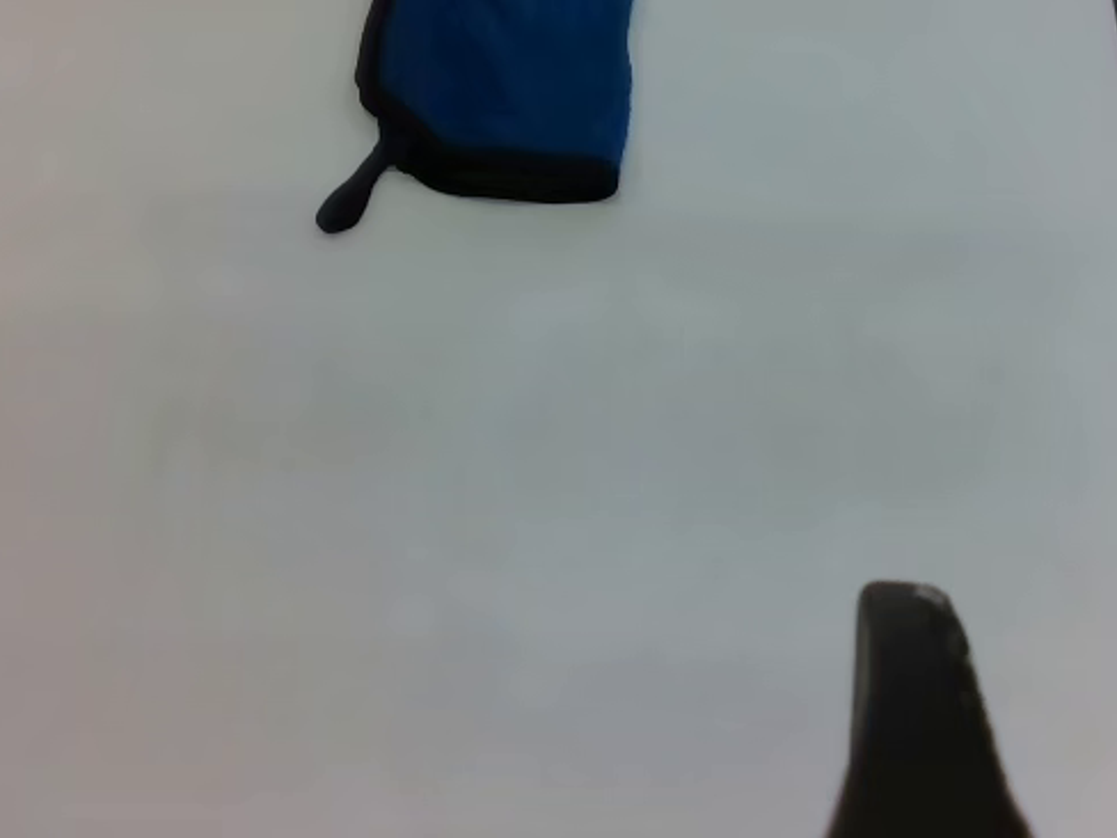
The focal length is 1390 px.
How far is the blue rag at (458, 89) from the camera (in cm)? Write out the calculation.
Actual span ≈ 10.9 cm
Opposite edges: (357, 83), (629, 101)
Apparent span = sqrt((629 - 357)^2 + (101 - 83)^2) = 273 px
Depth = focal length * actual span / apparent span = 1390 * 10.9 / 273 = 55.5 cm
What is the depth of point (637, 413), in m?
0.500
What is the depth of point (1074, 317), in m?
0.524
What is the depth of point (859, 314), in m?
0.522
